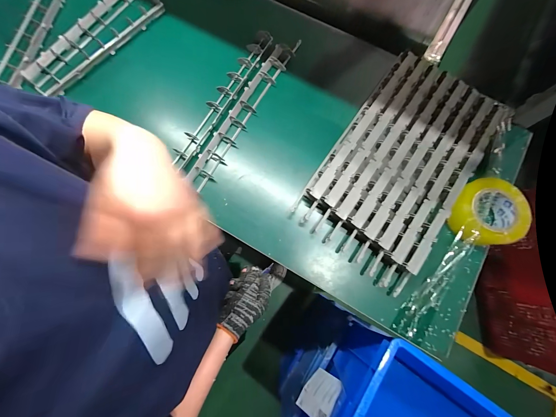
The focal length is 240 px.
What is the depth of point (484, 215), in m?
0.45
